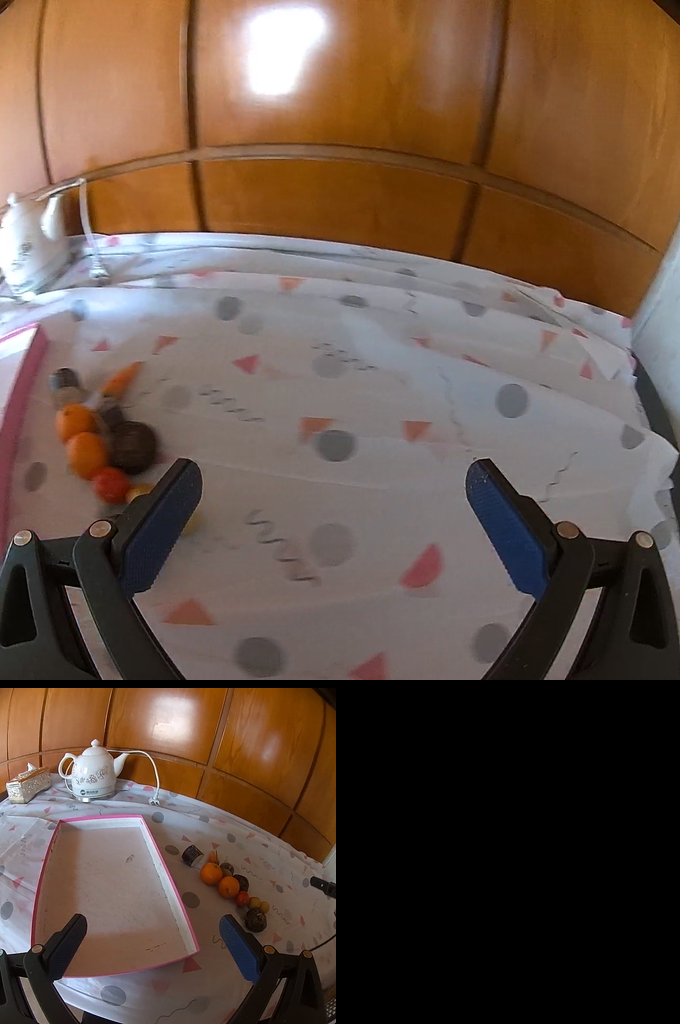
Which sits further from the lens, the surface at 171,928 or the surface at 227,841? -> the surface at 227,841
Tell me the distance from the camera to the silver tissue box seen at 28,785. A rough figure will do. -> ~36 centimeters
Estimate the distance that separates the silver tissue box seen at 28,785 and the white kettle seen at 92,770. A rough figure will do. -> ~27 centimeters
How far is the white kettle seen at 92,770 from me, looking through this camera? A rough figure will do. -> ~37 centimeters
Give me the depth of the shallow pink-edged tray seen at 169,879. A rough figure will do. -> ~23 centimeters
camera to the surface at 143,794 distance pls
A rough figure will do. -> ~53 centimeters
Depth check: is the dark cut cylinder seen at 192,855 in front of the surface at 111,740 from the camera's point of view? -> yep
